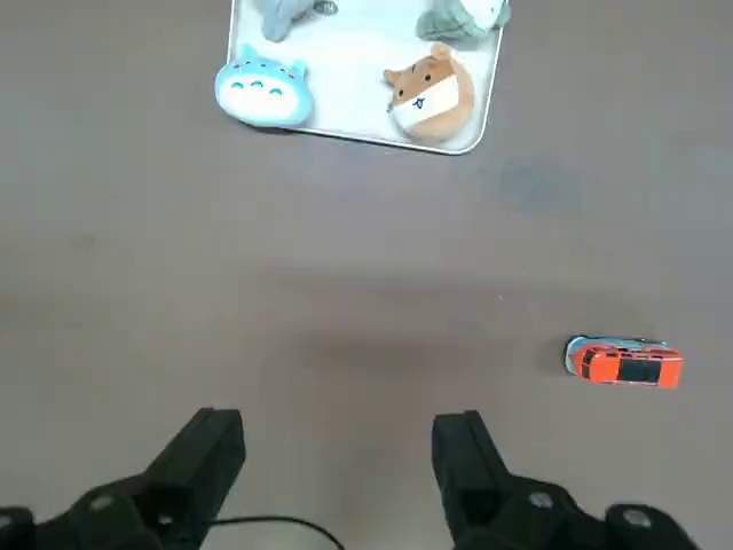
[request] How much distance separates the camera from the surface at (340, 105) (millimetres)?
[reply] 523 millimetres
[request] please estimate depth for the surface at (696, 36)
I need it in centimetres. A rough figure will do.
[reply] 51 centimetres
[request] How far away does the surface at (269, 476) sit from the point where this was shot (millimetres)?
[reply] 612 millimetres
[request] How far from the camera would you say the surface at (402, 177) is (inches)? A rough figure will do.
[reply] 21 inches
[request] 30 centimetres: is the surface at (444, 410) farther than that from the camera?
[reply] Yes
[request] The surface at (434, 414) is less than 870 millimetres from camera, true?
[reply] Yes
